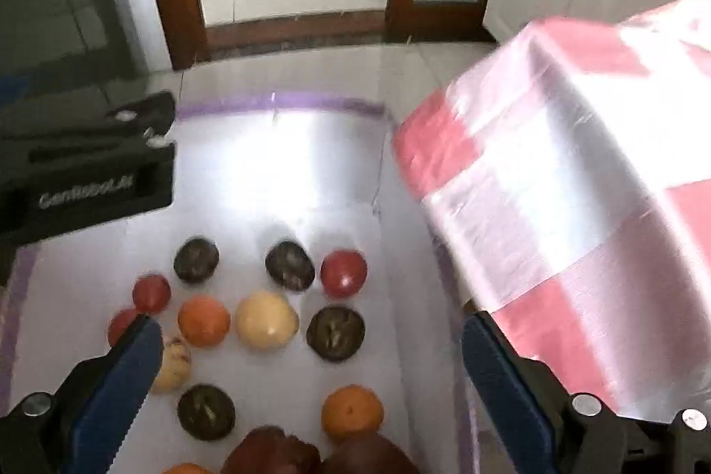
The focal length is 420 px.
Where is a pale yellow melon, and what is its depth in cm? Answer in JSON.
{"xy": [266, 320], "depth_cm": 28.8}
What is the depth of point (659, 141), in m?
0.119
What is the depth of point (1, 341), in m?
0.192
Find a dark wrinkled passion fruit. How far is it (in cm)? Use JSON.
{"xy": [335, 334], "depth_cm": 29.2}
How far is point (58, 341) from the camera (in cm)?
25.2
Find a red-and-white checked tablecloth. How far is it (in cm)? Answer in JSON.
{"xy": [651, 232], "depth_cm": 10.3}
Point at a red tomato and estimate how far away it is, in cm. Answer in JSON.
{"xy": [343, 273], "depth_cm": 31.5}
